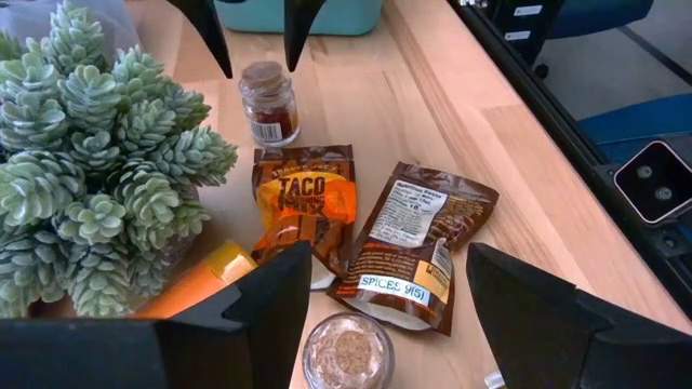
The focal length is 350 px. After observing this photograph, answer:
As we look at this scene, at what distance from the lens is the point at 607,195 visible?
25.8 cm

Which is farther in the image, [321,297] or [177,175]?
[321,297]

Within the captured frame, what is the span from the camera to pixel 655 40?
6.336 feet

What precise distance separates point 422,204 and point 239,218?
0.13 metres

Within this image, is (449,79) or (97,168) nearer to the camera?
(97,168)

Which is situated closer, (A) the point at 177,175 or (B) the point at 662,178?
(A) the point at 177,175

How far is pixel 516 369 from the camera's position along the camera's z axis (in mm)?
79

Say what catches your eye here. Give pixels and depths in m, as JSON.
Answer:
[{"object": "pale-topped jar", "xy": [346, 351], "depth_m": 0.142}, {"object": "orange bottle", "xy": [205, 282], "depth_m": 0.174}]

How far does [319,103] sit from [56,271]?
241 mm

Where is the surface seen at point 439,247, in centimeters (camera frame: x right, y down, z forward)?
(5.5, 3.0, 21.3)

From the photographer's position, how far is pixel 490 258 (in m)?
0.09

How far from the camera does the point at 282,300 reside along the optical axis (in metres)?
0.08

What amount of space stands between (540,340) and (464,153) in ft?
0.77

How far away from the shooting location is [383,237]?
0.23 m

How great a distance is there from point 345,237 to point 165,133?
0.393ft

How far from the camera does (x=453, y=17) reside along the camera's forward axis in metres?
0.43

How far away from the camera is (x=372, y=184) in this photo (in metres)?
0.27

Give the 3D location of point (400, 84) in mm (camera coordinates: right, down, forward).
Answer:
(51, -112, 344)
